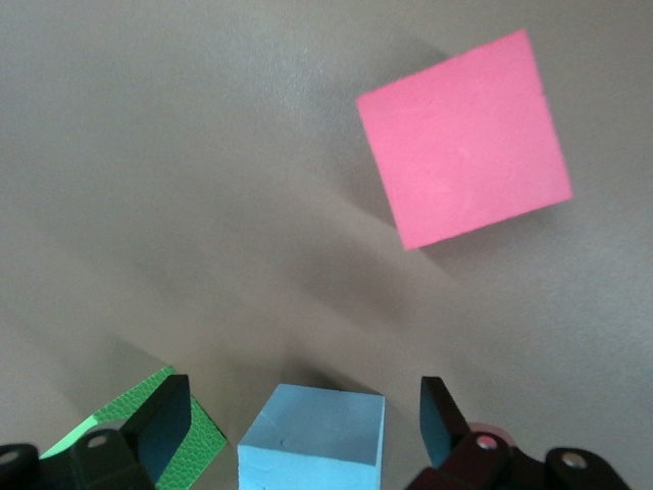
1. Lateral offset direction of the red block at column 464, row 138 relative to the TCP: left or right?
right
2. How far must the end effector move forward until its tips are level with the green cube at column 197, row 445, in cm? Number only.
5.3
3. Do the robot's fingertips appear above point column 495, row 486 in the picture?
Yes
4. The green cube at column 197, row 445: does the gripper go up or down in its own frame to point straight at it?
down
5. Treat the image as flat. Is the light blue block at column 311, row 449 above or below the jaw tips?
Below
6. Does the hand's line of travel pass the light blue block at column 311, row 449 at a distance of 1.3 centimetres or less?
No
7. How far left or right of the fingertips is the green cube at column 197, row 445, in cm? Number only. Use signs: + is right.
-6.4
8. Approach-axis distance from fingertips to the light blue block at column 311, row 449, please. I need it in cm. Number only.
0.6
